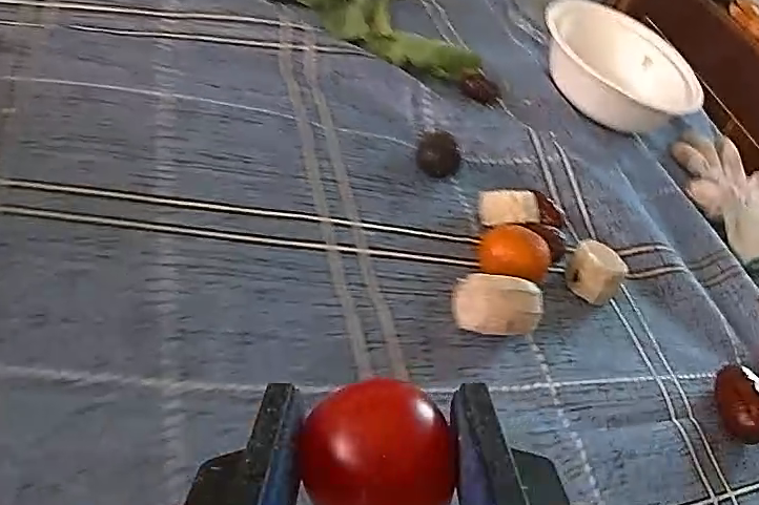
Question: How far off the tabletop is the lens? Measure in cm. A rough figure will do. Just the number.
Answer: 18

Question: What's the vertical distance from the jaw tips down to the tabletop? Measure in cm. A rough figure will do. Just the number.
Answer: 8

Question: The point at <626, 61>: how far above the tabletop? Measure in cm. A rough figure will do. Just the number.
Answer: 4

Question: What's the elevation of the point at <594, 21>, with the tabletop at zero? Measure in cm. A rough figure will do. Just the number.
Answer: 5

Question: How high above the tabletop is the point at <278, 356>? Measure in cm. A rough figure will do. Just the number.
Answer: 0

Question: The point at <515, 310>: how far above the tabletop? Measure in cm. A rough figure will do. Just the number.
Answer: 2

